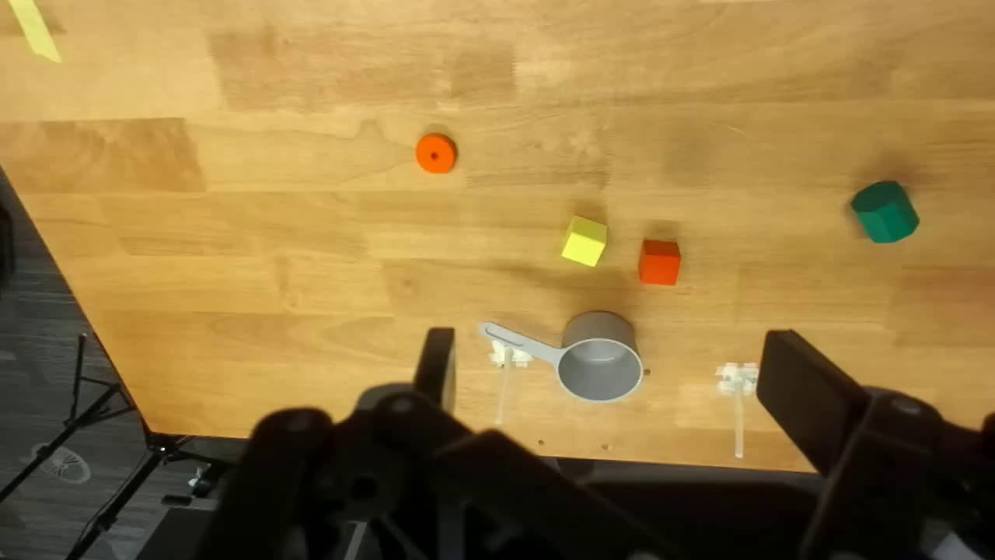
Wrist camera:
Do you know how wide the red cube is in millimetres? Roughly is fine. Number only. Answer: 37
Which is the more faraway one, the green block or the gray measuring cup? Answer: gray measuring cup
